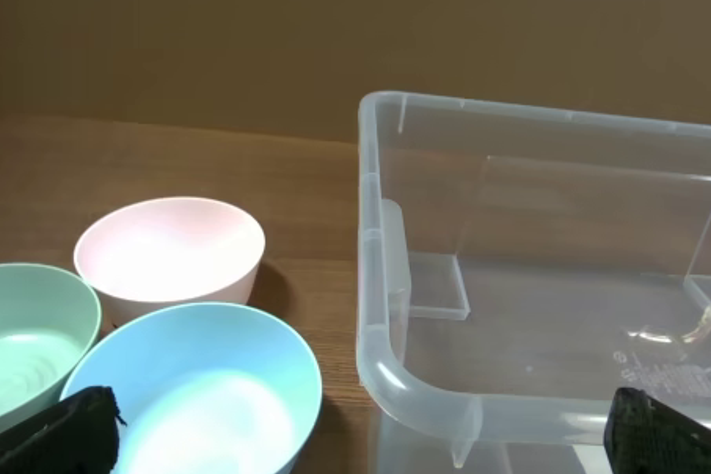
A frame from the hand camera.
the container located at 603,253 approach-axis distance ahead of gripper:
0.31 m.
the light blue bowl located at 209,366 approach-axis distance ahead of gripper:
0.16 m.
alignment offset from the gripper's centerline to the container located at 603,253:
0.20 m right, 0.13 m down.
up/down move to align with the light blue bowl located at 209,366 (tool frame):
0.13 m down.
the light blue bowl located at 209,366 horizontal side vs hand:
Left.
